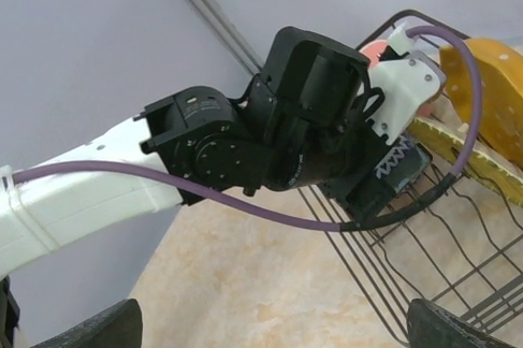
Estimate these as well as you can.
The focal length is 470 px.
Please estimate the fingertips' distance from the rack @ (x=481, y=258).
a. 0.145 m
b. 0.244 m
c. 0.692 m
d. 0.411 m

d

